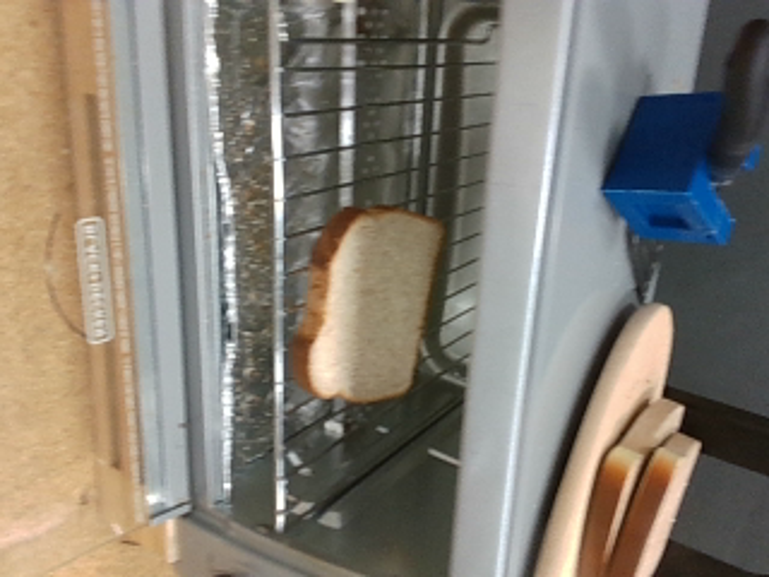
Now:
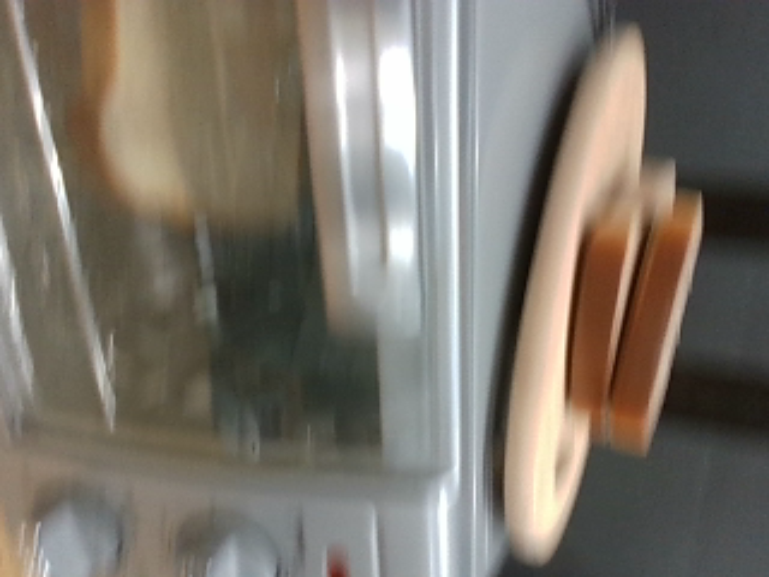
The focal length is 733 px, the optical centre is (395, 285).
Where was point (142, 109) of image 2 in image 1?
[330, 349]
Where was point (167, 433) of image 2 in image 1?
[310, 544]
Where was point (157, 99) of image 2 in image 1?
[339, 342]
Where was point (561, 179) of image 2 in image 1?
[589, 423]
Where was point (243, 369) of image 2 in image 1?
[360, 498]
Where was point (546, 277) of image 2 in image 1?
[571, 489]
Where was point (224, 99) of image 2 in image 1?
[376, 330]
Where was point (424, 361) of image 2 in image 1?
[484, 537]
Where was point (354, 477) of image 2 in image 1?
out of view
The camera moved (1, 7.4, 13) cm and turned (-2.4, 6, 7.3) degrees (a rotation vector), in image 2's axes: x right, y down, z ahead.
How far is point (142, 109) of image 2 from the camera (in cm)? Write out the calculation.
Match in image 1: (330, 349)
Lens distortion: small
With the camera's turn undone = (330, 349) rotated by (2.4, -6, -7.3) degrees = (259, 332)
Shift in y = 332 - 109 = 223 px
Pixels from centre = 332 - 285 = 47 px
Depth = (focal length * move down - pixels from centre * move ahead) / shift = (733 * 7.4 - 47 * 13) / 223 = (5424.2 - 611) / 223 = 4813.2 / 223 = 21.6 cm
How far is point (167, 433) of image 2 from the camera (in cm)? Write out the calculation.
Match in image 1: (310, 544)
Lens distortion: small
With the camera's turn undone = (310, 544) rotated by (2.4, -6, -7.3) degrees = (265, 527)
Shift in x = 265 - 167 = 98 px
Pixels from centre = 265 - 395 = -130 px
Depth = (focal length * move right - pixels from centre * move ahead) / shift = (733 * 1 - (-130) * 13) / 98 = (733 - (-1690)) / 98 = 2423 / 98 = 24.7 cm
